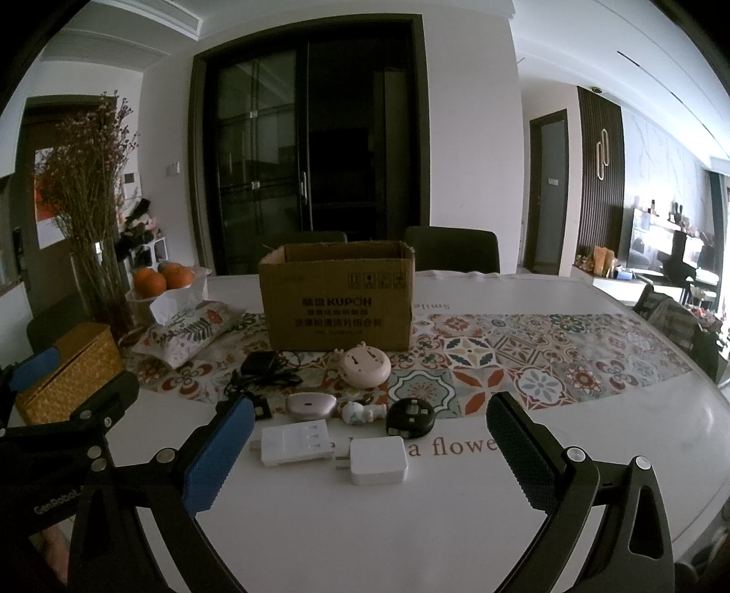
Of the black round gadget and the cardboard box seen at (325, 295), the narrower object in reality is the black round gadget.
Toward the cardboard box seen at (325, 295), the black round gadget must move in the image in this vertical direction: up.
